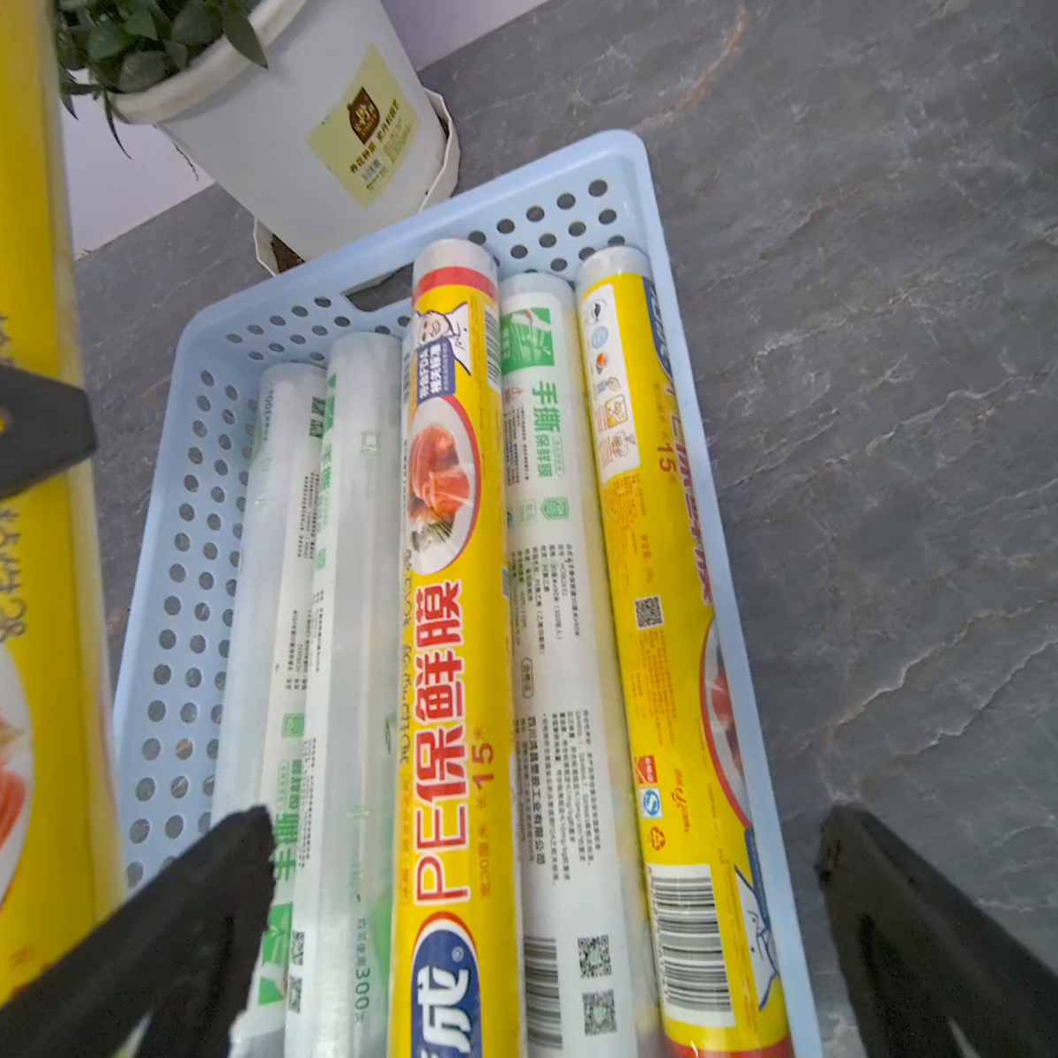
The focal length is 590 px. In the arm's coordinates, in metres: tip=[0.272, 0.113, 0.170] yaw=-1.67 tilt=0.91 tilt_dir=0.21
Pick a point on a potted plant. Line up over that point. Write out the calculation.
Potted plant: pixel (315, 118)
Going straight down, the gripper lands at: (689, 810)
Offset right in the image ≈ -0.155 m
Offset up in the image ≈ 0.311 m
Image right, in the arm's axes = (cos(yaw), sin(yaw)) = (cos(-1.67), sin(-1.67)) = (-0.099, -0.995)
Image up, in the arm's axes = (-sin(yaw), cos(yaw)) = (0.995, -0.099)
Move = offset right × image right + offset up × image up = -0.155 × (-0.099, -0.995) + 0.311 × (0.995, -0.099) = (0.325, 0.123) m
Target = tip + move = (0.272, 0.113) + (0.325, 0.123) = (0.597, 0.236) m
Length of the move = √(0.325² + 0.123²) = 0.347 m
Lined up before moving (within 0.02 m)? 0.347 ≥ 0.02, so no
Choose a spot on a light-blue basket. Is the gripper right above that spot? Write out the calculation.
Light-blue basket: pixel (168, 514)
Going straight down, the gripper lands at: (689, 810)
Offset right in the image ≈ -0.223 m
Offset up in the image ≈ 0.118 m
Image right, in the arm's axes = (cos(yaw), sin(yaw)) = (cos(-1.67), sin(-1.67)) = (-0.099, -0.995)
Image up, in the arm's axes = (-sin(yaw), cos(yaw)) = (0.995, -0.099)
Move = offset right × image right + offset up × image up = -0.223 × (-0.099, -0.995) + 0.118 × (0.995, -0.099) = (0.139, 0.210) m
Target = tip + move = (0.272, 0.113) + (0.139, 0.210) = (0.411, 0.323) m
Length of the move = √(0.139² + 0.210²) = 0.252 m
Lined up (within 0.02 m)? 0.252 ≥ 0.02, so no
